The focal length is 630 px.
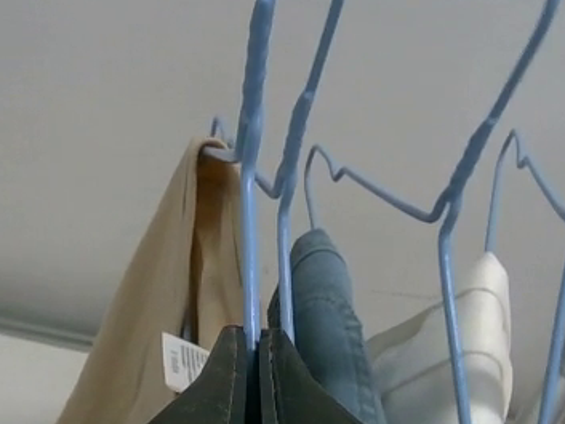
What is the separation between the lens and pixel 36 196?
73.5cm

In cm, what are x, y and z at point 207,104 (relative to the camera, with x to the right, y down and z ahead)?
(-7.8, -11.0, 65.3)

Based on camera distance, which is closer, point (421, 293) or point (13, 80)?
point (13, 80)

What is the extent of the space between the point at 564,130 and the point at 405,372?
0.400 meters

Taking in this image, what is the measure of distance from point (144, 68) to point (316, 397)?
1.928 feet

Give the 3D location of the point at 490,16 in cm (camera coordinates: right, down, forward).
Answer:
(18.9, -17.7, 58.7)

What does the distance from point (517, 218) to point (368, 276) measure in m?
0.181

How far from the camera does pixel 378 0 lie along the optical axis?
23.17 inches

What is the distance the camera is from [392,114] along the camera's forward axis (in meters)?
0.649

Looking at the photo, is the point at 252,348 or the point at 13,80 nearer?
the point at 252,348

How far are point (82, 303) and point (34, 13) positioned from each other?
0.371m

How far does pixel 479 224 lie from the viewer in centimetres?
71.4

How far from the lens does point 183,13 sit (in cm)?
60.5

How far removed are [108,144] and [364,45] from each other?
292 mm

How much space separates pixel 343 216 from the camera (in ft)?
2.358

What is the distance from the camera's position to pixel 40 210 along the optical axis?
0.746 m

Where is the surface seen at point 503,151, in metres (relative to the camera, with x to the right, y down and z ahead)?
(0.225, -0.061, 0.651)

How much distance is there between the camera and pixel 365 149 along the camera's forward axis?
2.203 feet

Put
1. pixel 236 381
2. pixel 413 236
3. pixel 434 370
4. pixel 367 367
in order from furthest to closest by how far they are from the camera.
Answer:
1. pixel 413 236
2. pixel 434 370
3. pixel 367 367
4. pixel 236 381

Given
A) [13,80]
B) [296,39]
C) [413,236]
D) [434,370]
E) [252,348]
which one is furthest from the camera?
[413,236]

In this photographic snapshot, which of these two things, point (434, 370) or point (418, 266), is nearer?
point (434, 370)

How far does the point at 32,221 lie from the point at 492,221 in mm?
537

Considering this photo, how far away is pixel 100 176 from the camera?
28.04 inches
